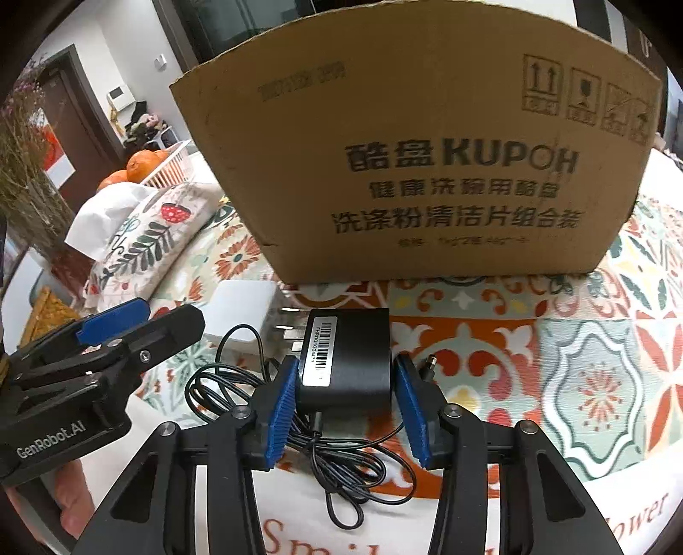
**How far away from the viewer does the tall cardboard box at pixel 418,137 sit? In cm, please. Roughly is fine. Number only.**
9

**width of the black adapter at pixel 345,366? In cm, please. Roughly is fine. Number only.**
4

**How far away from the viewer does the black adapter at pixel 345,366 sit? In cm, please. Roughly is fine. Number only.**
11

